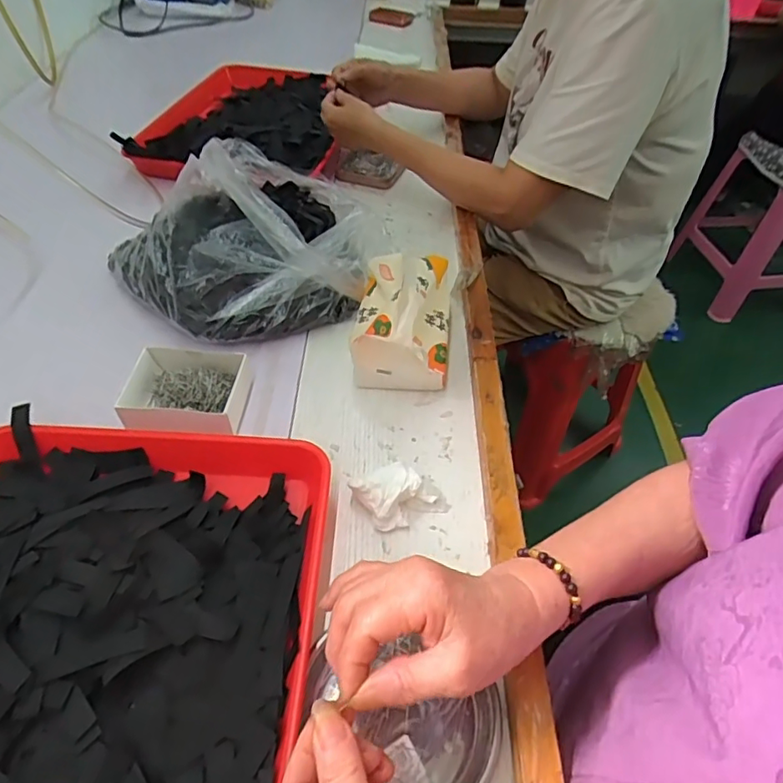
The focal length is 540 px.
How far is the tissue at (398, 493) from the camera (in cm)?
45.6
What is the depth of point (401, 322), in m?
0.517
